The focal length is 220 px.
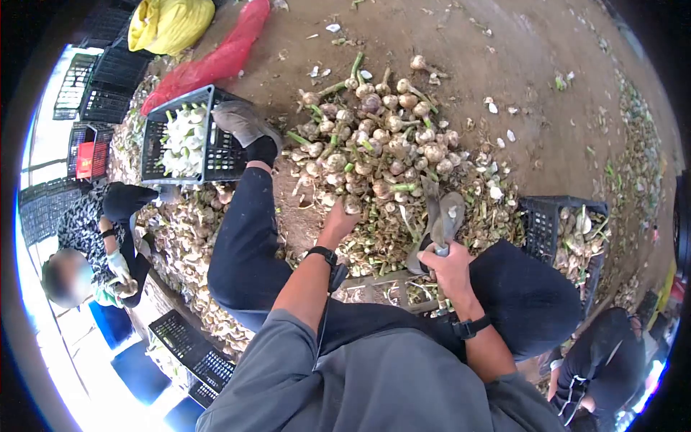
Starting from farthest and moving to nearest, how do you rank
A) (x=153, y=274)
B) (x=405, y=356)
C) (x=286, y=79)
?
(x=153, y=274)
(x=286, y=79)
(x=405, y=356)

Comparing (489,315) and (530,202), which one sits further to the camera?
(530,202)

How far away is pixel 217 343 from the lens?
91.1 centimetres

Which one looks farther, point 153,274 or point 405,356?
point 153,274

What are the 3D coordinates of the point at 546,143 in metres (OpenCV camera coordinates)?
(0.729, -0.314, 0.562)

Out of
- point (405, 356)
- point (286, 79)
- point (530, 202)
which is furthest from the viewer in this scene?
point (286, 79)

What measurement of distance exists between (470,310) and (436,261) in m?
0.109

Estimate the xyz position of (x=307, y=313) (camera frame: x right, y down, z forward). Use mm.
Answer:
(-76, 143, 337)

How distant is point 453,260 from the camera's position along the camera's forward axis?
0.355 m

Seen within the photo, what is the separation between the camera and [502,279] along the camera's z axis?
36.9cm

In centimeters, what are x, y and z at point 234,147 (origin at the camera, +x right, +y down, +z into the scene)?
(-40.1, -26.2, 63.1)

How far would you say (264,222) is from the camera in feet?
1.613

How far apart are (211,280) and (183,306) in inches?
37.43

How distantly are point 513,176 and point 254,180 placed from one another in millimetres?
811

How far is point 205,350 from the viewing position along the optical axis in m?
0.839

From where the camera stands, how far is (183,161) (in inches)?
22.74

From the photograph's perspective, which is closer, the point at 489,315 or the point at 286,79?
the point at 489,315

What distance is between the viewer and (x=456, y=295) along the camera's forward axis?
13.38 inches

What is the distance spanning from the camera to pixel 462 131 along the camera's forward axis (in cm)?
60.3

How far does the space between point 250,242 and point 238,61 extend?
0.786 metres

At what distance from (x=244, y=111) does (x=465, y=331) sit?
0.741 m

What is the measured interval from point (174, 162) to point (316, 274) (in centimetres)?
72.6

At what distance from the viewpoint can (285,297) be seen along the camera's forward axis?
1.120 feet
